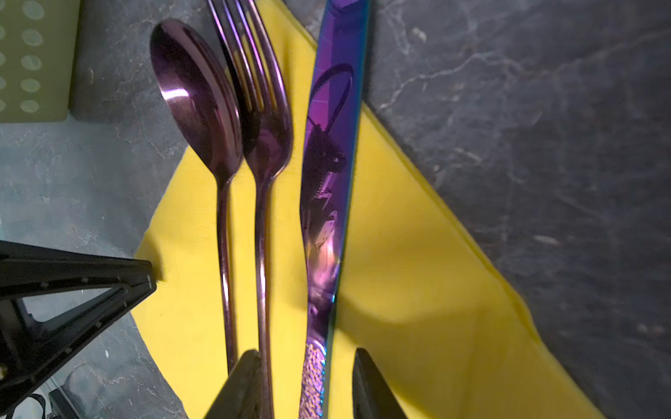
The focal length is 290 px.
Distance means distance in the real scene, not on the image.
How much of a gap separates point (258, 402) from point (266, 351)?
36 millimetres

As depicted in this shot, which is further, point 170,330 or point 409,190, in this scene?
point 170,330

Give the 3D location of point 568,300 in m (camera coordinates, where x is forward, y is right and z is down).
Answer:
(0.074, 0.054, 0.020)

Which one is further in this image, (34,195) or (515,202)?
(34,195)

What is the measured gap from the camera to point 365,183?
0.09 m

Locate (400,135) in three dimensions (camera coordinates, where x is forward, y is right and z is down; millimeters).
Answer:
(84, 18, -20)

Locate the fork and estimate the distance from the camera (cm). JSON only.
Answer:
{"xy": [258, 92], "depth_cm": 9.6}

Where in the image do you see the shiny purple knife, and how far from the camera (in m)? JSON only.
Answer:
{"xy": [330, 137], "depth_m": 0.090}

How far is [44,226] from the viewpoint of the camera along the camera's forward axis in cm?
27.3

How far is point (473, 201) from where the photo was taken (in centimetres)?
7.9

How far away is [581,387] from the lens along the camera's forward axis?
0.248 feet

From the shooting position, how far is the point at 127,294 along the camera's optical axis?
0.476ft

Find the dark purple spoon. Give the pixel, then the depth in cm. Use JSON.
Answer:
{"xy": [196, 92], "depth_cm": 9.3}

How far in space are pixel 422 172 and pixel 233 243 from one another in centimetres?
8.4

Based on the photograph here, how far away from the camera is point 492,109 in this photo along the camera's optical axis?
7.3 cm

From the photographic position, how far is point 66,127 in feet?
0.65

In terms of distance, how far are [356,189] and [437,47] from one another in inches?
1.60

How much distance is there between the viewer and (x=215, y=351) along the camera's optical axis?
0.15 meters

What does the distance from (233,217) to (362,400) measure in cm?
8.1

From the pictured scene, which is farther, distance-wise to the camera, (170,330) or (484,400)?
(170,330)
